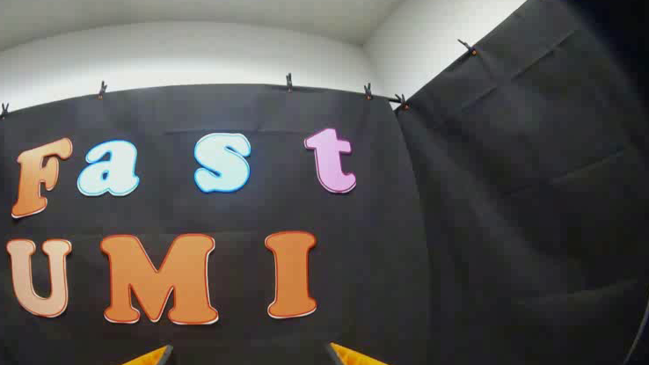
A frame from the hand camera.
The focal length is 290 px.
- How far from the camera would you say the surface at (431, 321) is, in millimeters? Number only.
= 899
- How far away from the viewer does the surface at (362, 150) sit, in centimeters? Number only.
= 108.6
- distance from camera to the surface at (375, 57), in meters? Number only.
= 1.825
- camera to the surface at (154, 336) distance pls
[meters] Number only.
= 0.594
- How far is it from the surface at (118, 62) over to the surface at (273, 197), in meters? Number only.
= 1.278
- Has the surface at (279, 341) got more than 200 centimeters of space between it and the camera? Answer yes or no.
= No.
